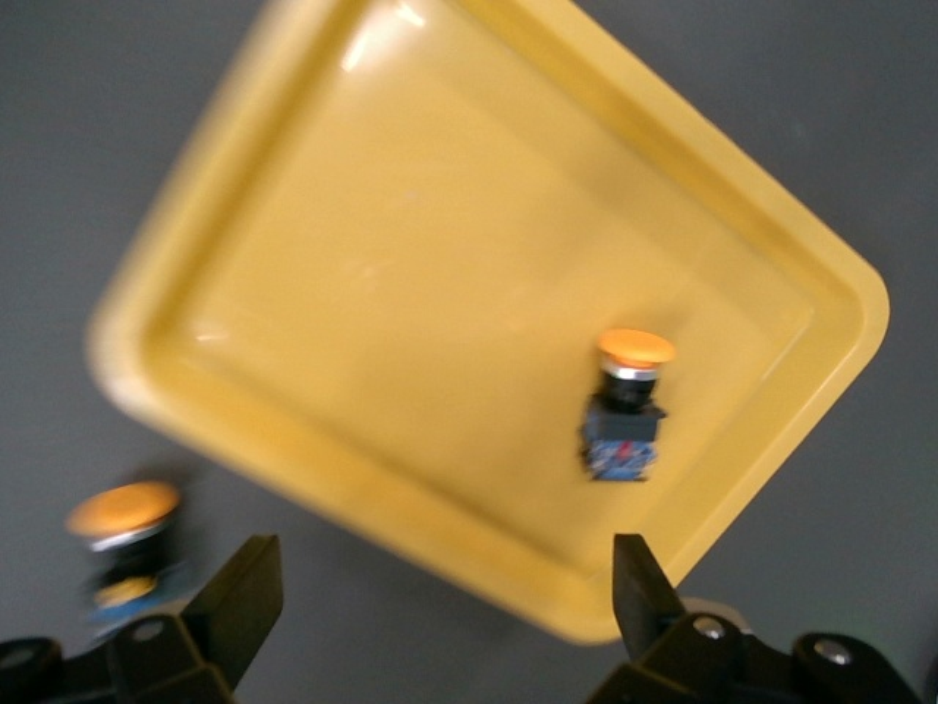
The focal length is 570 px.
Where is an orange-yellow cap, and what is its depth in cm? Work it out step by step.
Location: (633, 348)
Opposite edges: (598, 342), (675, 355)
Apparent size = sqrt((675 - 598)^2 + (355 - 342)^2) = 78 px
True size ≈ 3.9 cm
Distance from the camera = focal length * true size / apparent size = 570 * 3.9 / 78 = 28.5 cm
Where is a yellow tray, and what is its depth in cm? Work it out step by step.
Location: (425, 194)
Opposite edges: (370, 537), (637, 60)
Apparent size = sqrt((637 - 370)^2 + (537 - 60)^2) = 547 px
True size ≈ 26.8 cm
Distance from the camera = focal length * true size / apparent size = 570 * 26.8 / 547 = 27.9 cm
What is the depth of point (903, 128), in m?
0.300
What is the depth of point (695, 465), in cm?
33.3
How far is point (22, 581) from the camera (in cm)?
32.0
